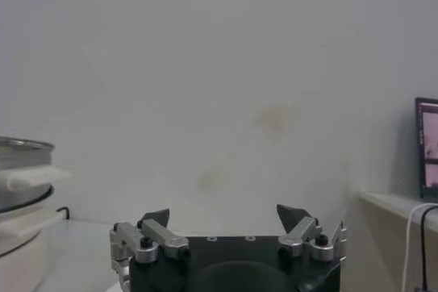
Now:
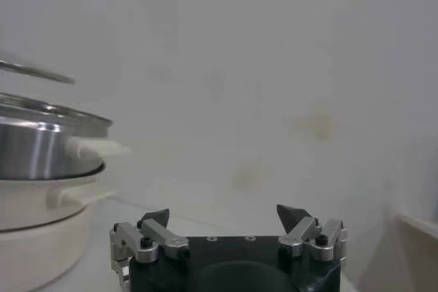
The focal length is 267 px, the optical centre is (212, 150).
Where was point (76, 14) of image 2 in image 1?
[16, 39]
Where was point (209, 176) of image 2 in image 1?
[173, 182]
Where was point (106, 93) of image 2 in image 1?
[59, 114]
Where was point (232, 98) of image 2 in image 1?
[184, 103]
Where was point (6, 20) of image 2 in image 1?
out of view
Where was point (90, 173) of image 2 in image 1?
[37, 200]
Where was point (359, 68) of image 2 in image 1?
[301, 59]
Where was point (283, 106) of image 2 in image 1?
[235, 105]
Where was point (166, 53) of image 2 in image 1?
[113, 67]
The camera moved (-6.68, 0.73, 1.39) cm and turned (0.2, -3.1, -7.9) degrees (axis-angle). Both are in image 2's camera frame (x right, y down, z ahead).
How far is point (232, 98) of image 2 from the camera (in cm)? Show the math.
Same point in image 1: (184, 103)
Lens distortion: small
Corrected for the turn = (184, 103) rotated by (-0.2, 3.1, 7.9) degrees = (205, 102)
Shift in x = 205 − 232 = -27 px
Pixels from centre = 205 − 212 = -7 px
Depth = (focal length × move right − pixels from centre × move ahead) ÷ shift = (267 × (-6.68) − (-7) × 1.39) ÷ (-27) = (-1783.56 − (-9.73)) ÷ (-27) = -1773.83 ÷ (-27) = 65.7 cm
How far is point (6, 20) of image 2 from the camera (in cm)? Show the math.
Same point in image 1: out of view, so can't triangulate
Depth by eye ≈ 70.0 cm
